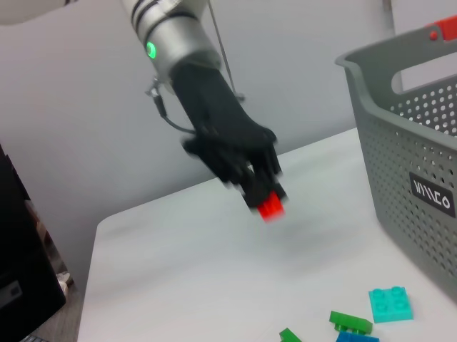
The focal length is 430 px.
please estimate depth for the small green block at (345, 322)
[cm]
around 36.6 cm
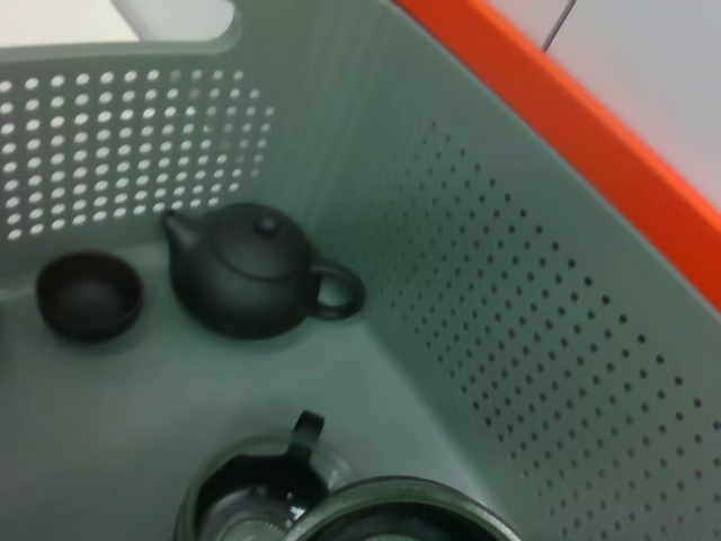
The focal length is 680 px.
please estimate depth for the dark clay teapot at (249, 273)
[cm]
around 35.6 cm
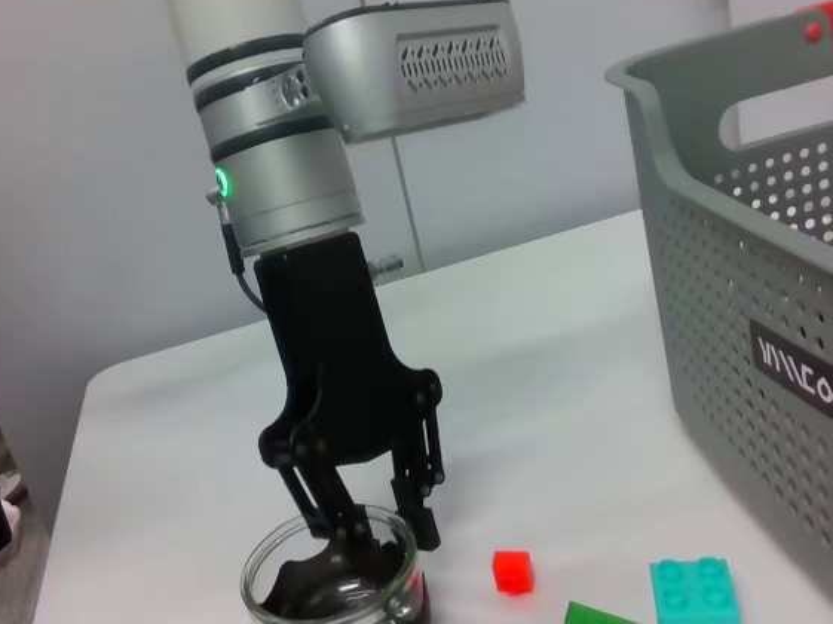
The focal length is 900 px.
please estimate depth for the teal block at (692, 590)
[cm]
around 37.1 cm
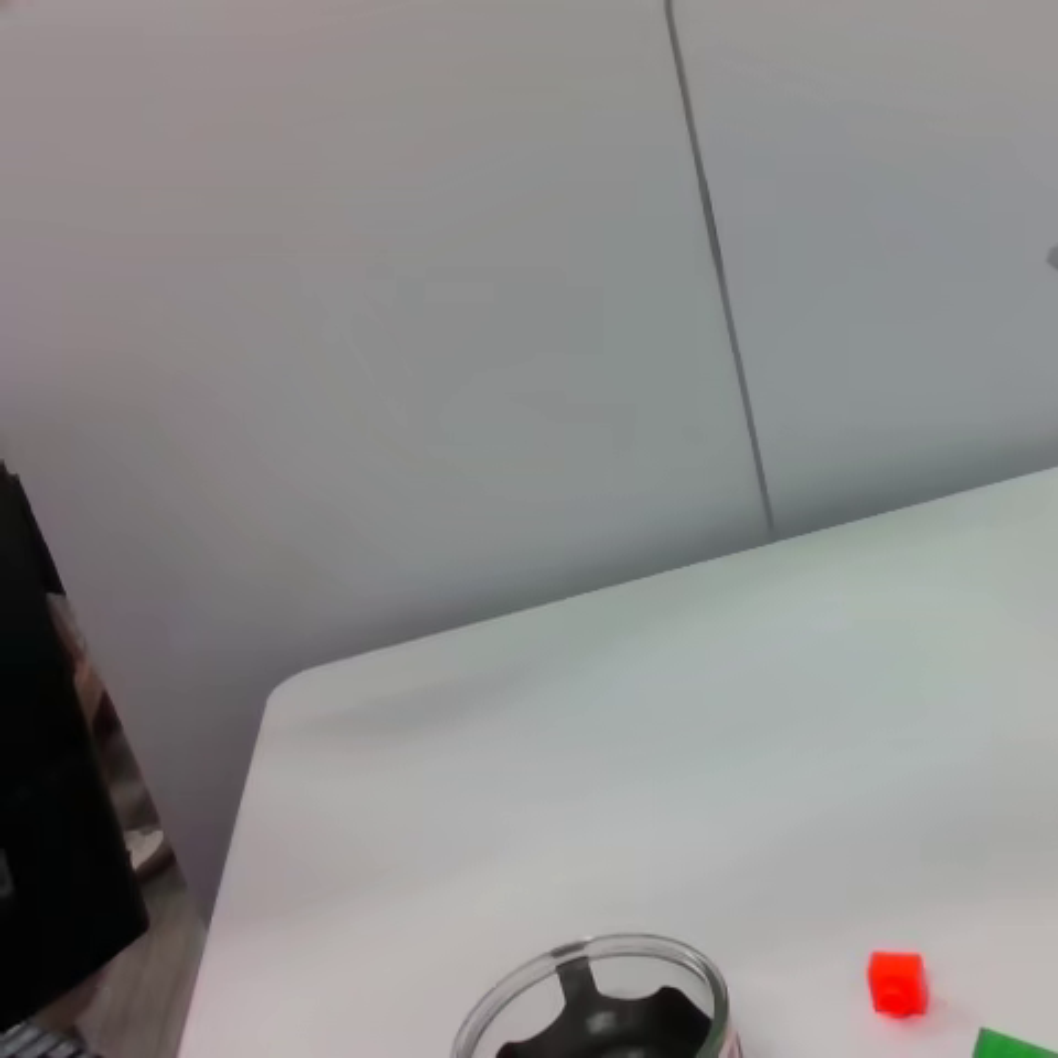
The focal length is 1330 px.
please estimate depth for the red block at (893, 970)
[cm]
around 40.4 cm
